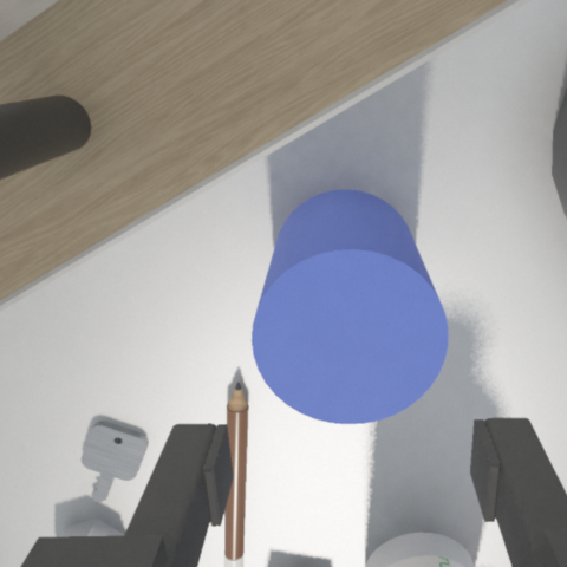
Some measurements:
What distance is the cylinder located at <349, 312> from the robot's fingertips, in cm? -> about 4.5 centimeters
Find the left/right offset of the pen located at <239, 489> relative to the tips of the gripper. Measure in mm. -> left: 51 millimeters
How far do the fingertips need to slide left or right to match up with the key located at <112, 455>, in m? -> left: 0.111 meters
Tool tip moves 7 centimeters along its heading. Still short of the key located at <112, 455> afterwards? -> yes
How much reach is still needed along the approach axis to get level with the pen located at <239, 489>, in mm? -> about 107 millimeters
